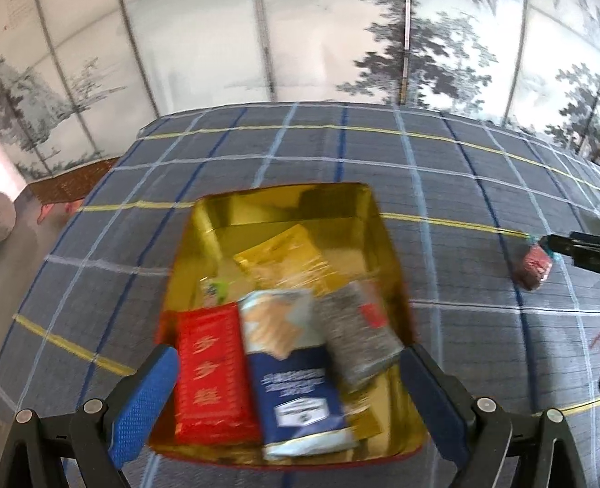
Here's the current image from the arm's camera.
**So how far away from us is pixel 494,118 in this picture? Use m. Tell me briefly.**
Pixel 494,118 appears at a camera distance of 0.887 m.

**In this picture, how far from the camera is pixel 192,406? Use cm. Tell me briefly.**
Looking through the camera, pixel 192,406 is about 14.9 cm away.

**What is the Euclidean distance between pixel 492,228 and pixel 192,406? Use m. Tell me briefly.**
The distance of pixel 492,228 from pixel 192,406 is about 0.353 m.

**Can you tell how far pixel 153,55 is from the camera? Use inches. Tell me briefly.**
Measured from the camera, pixel 153,55 is 31.5 in away.

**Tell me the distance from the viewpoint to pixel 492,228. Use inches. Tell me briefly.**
From the viewpoint of this photo, pixel 492,228 is 11.2 in away.

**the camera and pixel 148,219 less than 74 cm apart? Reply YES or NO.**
YES

